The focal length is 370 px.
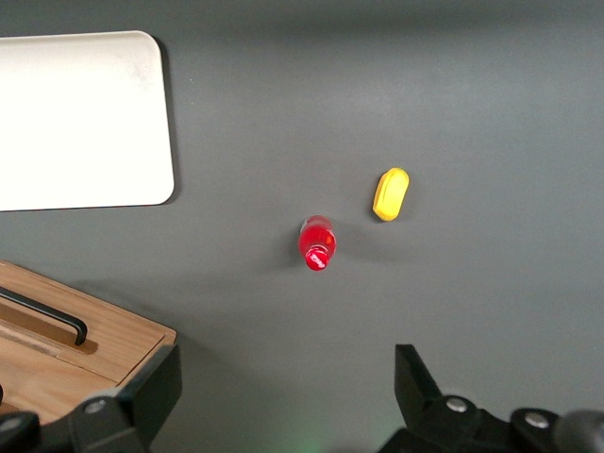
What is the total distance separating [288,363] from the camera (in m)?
0.672

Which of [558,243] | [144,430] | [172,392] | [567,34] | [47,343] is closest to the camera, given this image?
[144,430]

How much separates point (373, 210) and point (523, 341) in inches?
14.78

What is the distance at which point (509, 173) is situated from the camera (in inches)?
23.82

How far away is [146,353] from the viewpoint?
1.882 feet

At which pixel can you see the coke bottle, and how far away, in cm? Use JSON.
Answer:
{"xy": [318, 242], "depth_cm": 47.0}

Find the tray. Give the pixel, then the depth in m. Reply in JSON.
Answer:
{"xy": [80, 117], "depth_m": 0.585}

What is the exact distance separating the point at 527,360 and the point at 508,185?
1.096 ft

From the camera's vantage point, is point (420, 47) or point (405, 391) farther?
point (420, 47)

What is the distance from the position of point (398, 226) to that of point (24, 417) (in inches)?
22.80

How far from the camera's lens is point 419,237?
626 millimetres

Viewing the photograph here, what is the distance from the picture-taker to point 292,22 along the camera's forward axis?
1.842 ft

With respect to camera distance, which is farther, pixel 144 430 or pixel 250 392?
pixel 250 392

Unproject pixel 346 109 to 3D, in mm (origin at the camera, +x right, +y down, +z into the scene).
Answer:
(65, -189, 586)

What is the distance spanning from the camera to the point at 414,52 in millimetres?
570

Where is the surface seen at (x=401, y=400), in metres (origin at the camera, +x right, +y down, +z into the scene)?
(0.033, 0.060, 0.125)

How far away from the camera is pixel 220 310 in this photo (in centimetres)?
65.2

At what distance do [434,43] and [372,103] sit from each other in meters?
0.132

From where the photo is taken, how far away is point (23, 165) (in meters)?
0.600
